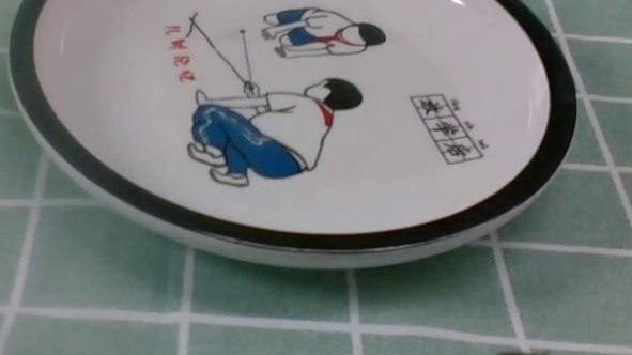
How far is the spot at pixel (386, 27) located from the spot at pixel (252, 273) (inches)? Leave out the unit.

5.5

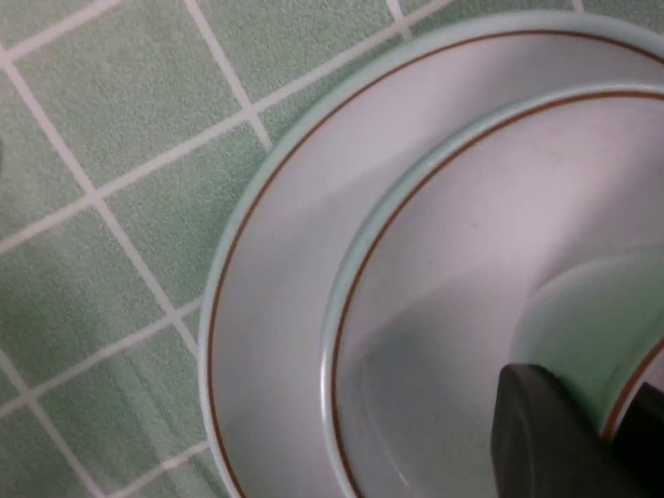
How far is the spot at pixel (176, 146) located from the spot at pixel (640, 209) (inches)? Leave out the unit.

5.1

